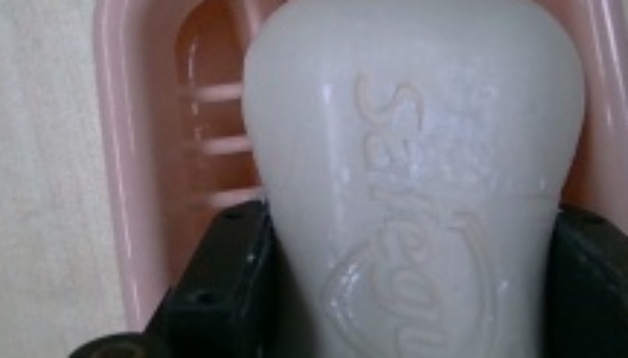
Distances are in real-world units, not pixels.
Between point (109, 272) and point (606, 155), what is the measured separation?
0.328ft

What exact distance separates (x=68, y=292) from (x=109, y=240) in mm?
14

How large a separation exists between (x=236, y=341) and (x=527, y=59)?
4.6 cm

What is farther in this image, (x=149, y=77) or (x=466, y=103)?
(x=149, y=77)

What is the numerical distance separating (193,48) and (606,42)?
0.071m

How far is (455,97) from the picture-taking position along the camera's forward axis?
0.231 feet

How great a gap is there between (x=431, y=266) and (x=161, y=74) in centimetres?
5.8

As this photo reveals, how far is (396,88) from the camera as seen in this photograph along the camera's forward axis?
71 mm

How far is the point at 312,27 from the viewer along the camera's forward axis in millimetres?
76

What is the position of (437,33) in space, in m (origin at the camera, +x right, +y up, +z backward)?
(0.014, 0.017, -0.073)

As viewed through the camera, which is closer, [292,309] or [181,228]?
[292,309]

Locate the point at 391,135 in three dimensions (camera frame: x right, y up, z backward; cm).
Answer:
(0.9, 0.5, -7.1)

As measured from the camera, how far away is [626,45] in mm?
99

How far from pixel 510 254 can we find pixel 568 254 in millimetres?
11

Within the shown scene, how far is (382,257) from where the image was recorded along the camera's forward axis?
0.231 feet

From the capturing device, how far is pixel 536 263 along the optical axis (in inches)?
2.93

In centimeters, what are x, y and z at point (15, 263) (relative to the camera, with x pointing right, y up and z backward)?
(-6.3, -1.8, -13.7)

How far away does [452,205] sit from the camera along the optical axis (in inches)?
2.76

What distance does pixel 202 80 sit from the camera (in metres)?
0.117

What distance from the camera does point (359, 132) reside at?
0.235 ft

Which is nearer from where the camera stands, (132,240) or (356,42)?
(356,42)
